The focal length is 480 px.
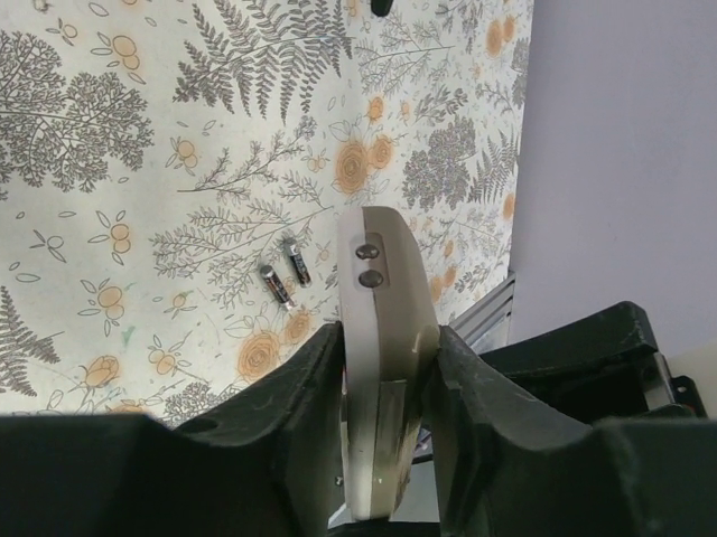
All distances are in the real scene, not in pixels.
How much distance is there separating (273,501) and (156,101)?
10.15 inches

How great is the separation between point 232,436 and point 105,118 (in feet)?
0.79

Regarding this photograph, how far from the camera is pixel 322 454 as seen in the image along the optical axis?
111 millimetres

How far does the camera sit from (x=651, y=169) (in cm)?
60.5

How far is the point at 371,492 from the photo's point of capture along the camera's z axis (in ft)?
0.43

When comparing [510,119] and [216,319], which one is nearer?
[216,319]

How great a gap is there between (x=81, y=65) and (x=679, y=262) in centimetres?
68.7

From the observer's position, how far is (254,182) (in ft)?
1.10

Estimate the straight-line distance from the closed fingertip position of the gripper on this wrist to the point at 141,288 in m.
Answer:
0.20

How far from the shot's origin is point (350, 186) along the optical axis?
1.360 ft

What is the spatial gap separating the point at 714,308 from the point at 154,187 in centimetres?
68.4

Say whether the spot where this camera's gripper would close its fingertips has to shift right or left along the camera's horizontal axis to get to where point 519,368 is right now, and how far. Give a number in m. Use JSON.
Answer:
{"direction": "right", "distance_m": 0.054}

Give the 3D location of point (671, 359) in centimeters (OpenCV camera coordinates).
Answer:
(12.3, 3.6, 17.9)

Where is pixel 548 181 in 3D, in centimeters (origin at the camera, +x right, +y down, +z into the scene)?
(28.4, -12.9, 69.8)

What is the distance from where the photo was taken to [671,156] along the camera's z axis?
58.6cm

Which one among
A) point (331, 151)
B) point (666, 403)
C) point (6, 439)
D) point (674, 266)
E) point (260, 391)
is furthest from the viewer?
point (674, 266)

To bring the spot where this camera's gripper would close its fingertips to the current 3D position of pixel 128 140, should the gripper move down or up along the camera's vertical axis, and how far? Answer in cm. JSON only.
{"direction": "up", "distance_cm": 8.9}

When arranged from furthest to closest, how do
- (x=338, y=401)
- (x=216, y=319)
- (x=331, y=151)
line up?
(x=331, y=151) → (x=216, y=319) → (x=338, y=401)

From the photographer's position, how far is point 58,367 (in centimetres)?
26.6

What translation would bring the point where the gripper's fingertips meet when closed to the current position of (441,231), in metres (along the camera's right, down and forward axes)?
(0.088, -0.064, 0.408)

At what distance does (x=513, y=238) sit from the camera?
76.2 cm

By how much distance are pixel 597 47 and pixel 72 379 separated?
2.196 feet

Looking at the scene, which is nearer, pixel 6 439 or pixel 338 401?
pixel 6 439

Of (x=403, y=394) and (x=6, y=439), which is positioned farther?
(x=403, y=394)

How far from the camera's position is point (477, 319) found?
0.70 metres

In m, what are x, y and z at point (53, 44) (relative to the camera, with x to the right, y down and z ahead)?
(-0.139, -0.103, 0.232)

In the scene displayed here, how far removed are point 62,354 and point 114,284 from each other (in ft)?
0.14
